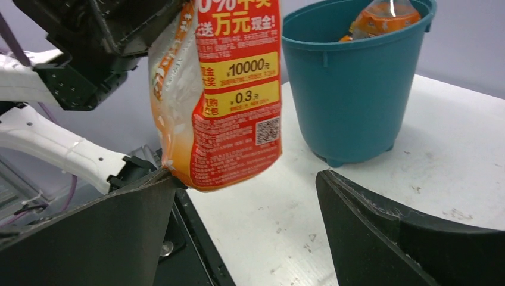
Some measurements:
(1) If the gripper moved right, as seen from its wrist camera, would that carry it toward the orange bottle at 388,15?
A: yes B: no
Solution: A: yes
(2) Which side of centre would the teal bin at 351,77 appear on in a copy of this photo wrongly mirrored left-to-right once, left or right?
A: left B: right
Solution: A: left
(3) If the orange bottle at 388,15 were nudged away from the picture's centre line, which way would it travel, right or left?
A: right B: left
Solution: A: right
